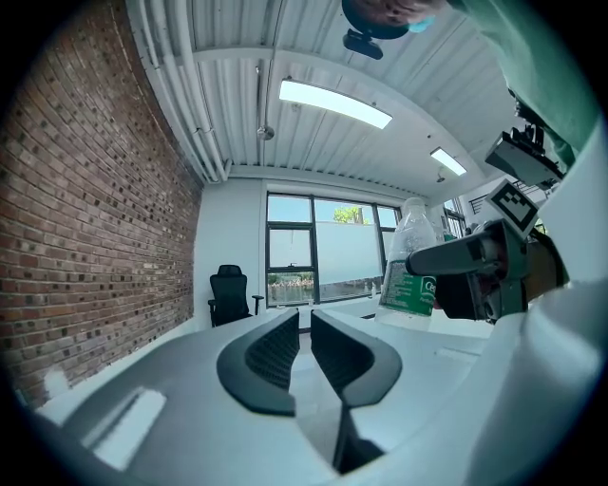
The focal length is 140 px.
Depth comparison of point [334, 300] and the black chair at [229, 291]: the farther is point [334, 300].
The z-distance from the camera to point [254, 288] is 2.05 m.
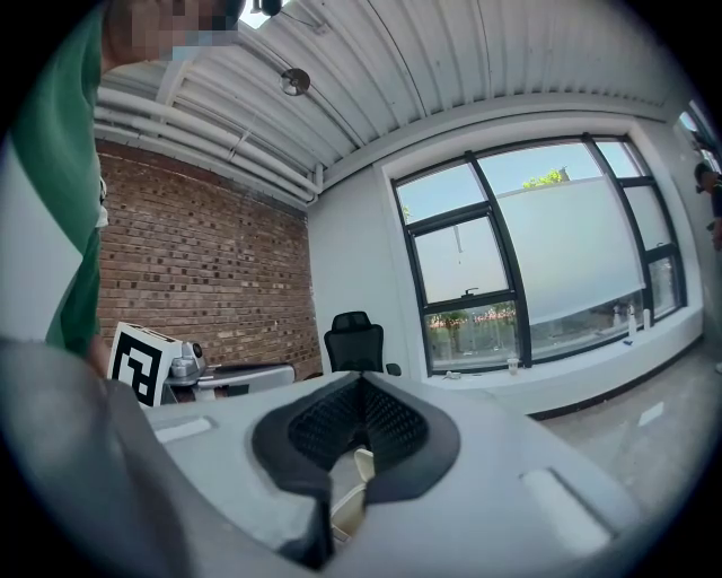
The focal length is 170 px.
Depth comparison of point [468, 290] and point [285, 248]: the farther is point [285, 248].
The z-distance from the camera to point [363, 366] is 1.32 m.
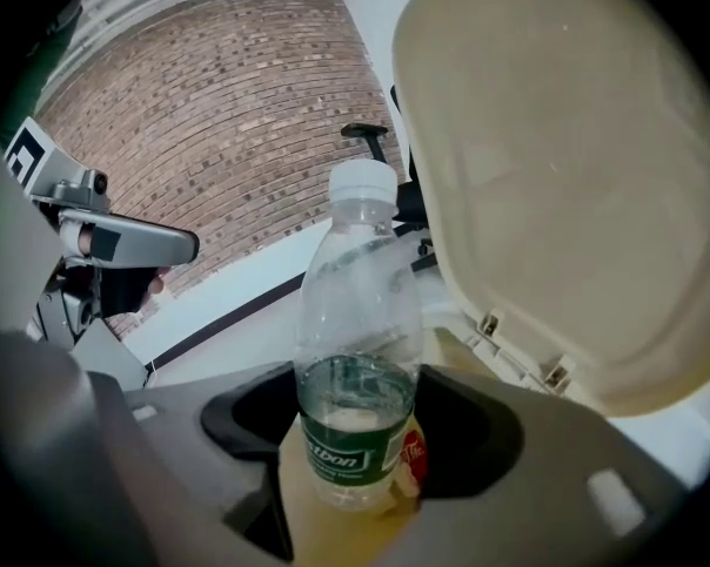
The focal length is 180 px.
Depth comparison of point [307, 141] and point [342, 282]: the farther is point [307, 141].
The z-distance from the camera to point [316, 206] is 1.09 m.
